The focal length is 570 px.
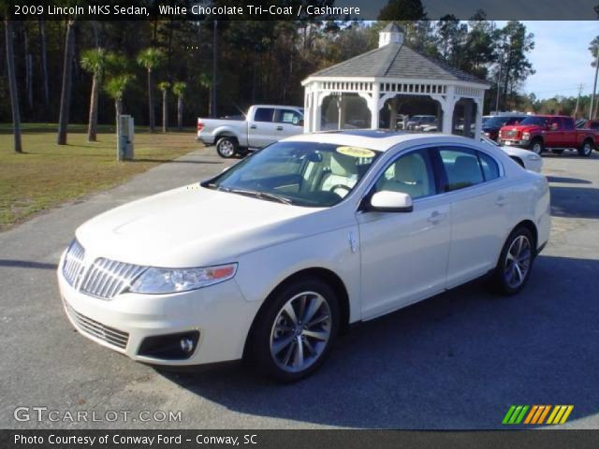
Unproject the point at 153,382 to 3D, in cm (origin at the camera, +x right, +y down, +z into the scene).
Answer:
(-99, 107, 384)

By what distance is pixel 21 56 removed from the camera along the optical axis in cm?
5575

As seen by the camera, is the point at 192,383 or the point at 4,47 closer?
the point at 192,383

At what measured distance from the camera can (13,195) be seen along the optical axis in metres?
11.3

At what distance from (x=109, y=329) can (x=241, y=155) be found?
19.5 m

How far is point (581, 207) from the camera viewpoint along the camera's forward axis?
1195 cm

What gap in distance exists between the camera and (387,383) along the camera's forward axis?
3.93 meters

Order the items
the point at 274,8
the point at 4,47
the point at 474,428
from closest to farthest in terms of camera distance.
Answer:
1. the point at 474,428
2. the point at 274,8
3. the point at 4,47

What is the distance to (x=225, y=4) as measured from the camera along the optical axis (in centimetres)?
4391

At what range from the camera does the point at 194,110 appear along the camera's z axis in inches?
2228

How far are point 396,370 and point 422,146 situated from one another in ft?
6.39

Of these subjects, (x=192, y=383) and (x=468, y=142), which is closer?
(x=192, y=383)

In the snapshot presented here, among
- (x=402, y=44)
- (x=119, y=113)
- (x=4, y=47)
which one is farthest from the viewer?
(x=4, y=47)

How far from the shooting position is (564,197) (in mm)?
13227

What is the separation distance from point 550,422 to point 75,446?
281 centimetres

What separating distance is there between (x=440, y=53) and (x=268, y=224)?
7729 cm

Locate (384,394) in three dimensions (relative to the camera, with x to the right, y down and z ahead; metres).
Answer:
(0.56, 1.13, 3.78)

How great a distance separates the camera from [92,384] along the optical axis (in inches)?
149

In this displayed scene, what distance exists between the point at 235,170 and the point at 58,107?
5651 cm

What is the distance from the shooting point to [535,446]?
3.26m

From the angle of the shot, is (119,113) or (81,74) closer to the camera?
(119,113)

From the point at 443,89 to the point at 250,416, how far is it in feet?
32.8

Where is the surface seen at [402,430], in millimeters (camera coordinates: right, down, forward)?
(613, 1222, 3365)
